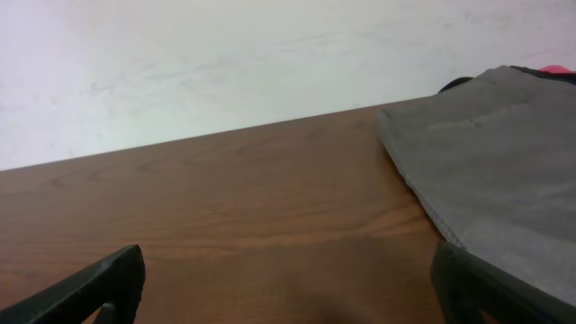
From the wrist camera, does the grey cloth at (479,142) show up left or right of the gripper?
right
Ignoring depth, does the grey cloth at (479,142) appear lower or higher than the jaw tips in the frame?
higher
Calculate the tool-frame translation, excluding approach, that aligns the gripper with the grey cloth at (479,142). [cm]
23.9 to the right / 5.8 down
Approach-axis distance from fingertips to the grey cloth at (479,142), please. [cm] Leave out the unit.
26.7
